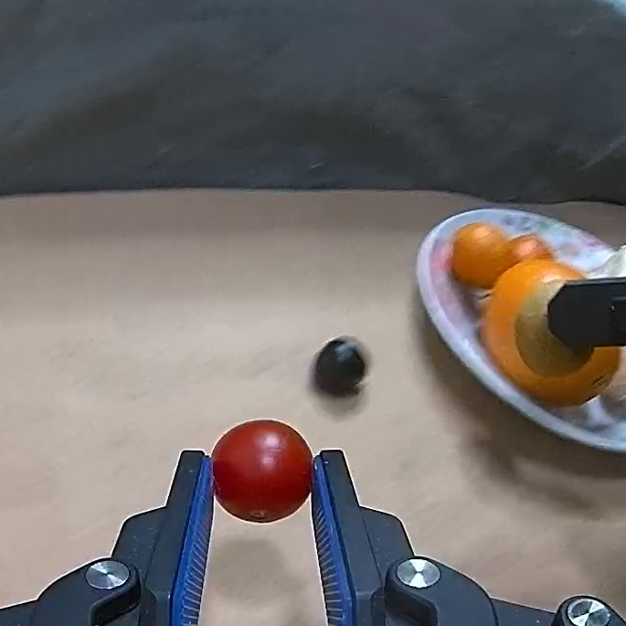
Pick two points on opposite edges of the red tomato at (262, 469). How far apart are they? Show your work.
Actual span ≈ 2.3 cm
Edges: (262, 419), (262, 523)
Span in the image = 523 - 419 = 104 px
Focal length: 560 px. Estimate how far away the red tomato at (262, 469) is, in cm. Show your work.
Depth = focal length × actual span / span in the image = 560 × 2.3 / 104 = 12.4 cm
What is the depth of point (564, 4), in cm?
29.6
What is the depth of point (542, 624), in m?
0.069
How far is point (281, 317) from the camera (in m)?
0.267
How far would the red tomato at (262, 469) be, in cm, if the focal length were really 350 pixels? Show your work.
Depth = focal length × actual span / span in the image = 350 × 2.3 / 104 = 7.7 cm
